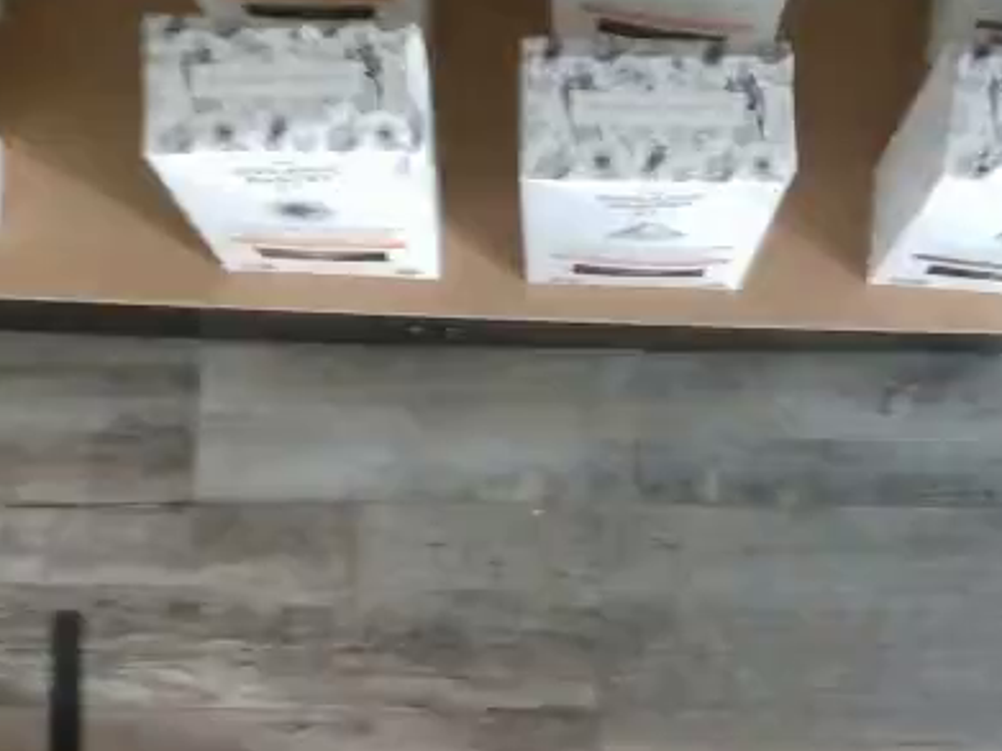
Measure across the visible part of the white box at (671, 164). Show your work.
Actual size ≈ 12.2 cm
Edges: (522, 161), (796, 167)
Size in pixels = √((796 − 522)² + (167 − 161)²) = 274 px
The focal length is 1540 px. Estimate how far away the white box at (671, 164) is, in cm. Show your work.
Depth = focal length × actual size ÷ size in pixels = 1540 × 12.2 ÷ 274 = 68.6 cm
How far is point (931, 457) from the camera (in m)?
0.93
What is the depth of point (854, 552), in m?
0.92
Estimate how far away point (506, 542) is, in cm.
92.5
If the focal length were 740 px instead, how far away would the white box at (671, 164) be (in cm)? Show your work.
Depth = focal length × actual size ÷ size in pixels = 740 × 12.2 ÷ 274 = 32.9 cm
